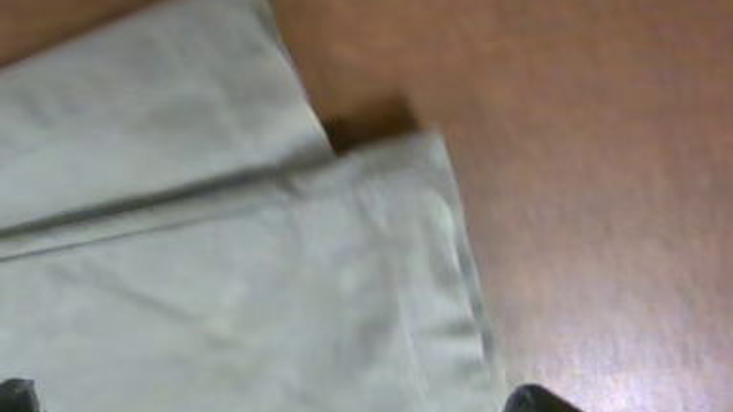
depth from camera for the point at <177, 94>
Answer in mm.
Looks like 159 mm.
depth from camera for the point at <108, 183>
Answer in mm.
Looks like 162 mm.
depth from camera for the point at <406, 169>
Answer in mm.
Looks like 167 mm.
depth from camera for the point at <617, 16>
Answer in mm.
Looks like 164 mm.
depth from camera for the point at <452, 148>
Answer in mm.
Looks like 167 mm.
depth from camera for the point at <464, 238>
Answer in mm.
Looks like 172 mm.
